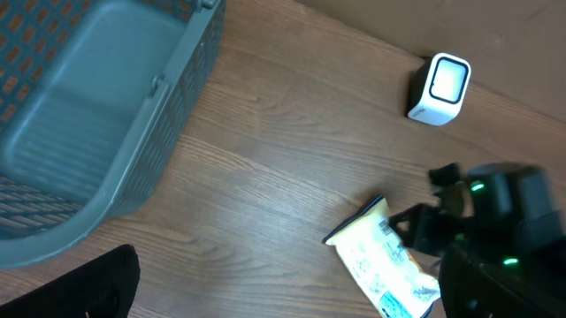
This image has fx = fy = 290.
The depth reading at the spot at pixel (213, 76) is 21.7 inches.
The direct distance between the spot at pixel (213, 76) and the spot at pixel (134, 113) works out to 6.2 inches.
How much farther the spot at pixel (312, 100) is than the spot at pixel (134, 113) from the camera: 3.9 inches.
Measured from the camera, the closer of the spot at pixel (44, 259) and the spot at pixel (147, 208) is the spot at pixel (44, 259).
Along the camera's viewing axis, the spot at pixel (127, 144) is 8.8 inches out.
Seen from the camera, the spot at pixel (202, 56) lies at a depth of 12.4 inches.
